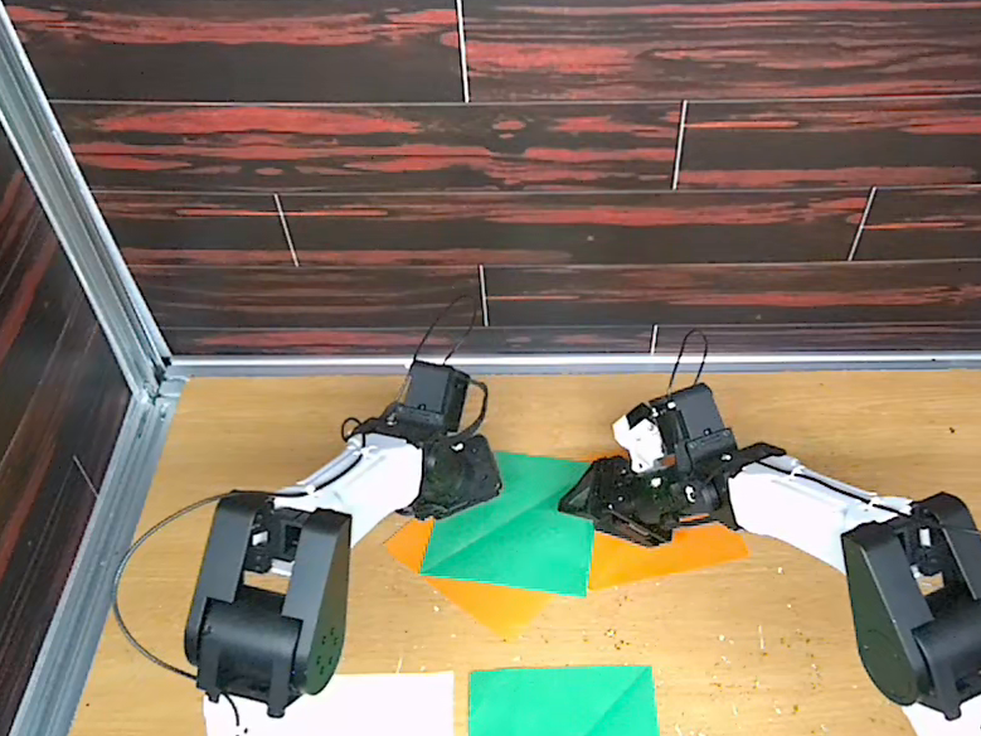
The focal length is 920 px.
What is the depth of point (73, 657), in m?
0.99
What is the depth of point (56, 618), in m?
1.05
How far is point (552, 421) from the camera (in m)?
1.18
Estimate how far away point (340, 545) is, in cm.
61.9
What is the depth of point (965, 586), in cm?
63.6
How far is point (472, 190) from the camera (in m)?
1.04
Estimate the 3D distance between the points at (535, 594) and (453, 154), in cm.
49.2
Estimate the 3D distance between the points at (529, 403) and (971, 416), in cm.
56.8
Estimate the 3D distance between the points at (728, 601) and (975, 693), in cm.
38.3
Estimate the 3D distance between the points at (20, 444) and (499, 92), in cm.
62.2
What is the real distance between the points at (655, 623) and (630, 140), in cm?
51.8
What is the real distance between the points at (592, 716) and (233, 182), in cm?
70.5
